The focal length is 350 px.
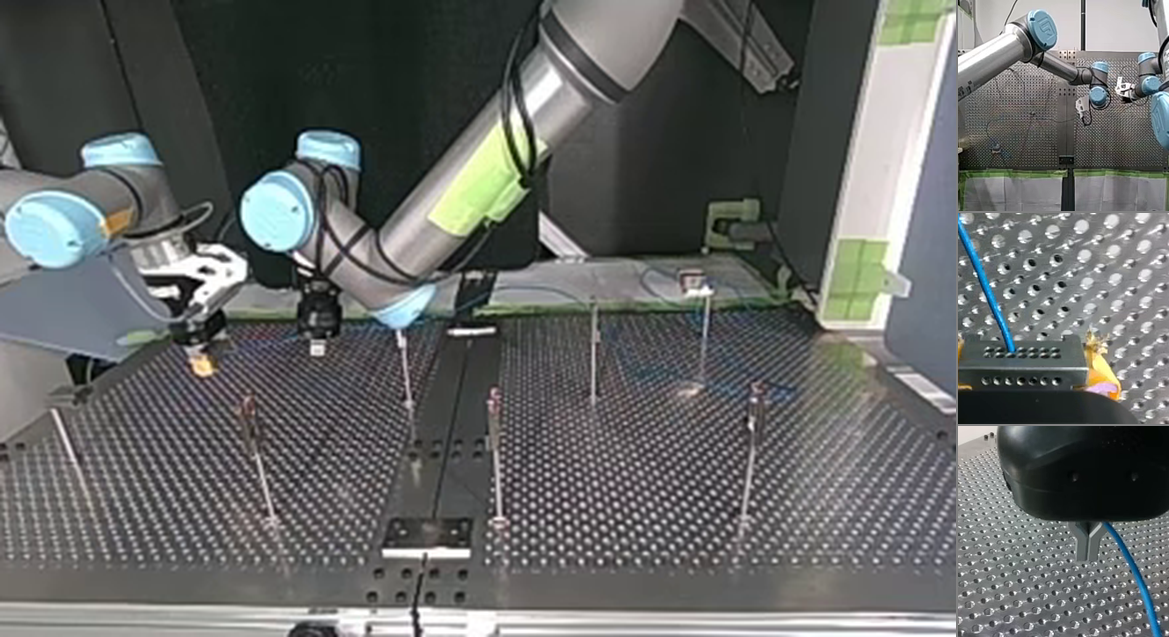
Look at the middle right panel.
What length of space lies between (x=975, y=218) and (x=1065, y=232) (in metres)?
0.065

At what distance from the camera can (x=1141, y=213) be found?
24.0cm

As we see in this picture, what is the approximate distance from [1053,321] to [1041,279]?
0.036 meters

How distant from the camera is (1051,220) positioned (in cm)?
24.6

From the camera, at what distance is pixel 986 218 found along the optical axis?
248mm

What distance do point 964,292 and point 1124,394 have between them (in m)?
0.157

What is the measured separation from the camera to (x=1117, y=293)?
0.262 metres

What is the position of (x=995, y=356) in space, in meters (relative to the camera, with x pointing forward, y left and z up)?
(0.118, 0.023, -0.013)

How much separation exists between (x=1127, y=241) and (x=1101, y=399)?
0.593 ft

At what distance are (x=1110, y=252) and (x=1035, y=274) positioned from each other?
56 mm

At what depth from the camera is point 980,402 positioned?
80 mm

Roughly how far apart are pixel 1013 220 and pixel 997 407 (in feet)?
0.630

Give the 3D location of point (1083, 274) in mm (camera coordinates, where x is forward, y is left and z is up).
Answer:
(259, -15, 32)

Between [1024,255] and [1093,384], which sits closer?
[1093,384]

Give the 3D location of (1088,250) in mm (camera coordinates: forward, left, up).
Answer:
(252, -17, 48)

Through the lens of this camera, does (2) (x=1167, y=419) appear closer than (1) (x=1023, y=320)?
No

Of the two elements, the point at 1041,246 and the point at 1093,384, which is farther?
the point at 1041,246

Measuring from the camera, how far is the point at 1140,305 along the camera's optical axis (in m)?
0.265

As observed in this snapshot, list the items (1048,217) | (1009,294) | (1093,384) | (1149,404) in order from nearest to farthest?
(1093,384), (1048,217), (1009,294), (1149,404)

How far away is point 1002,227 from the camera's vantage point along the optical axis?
250 mm

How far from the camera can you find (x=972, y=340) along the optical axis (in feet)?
0.418

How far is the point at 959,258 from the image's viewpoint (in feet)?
0.859

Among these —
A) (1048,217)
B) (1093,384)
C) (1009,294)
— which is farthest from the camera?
(1009,294)
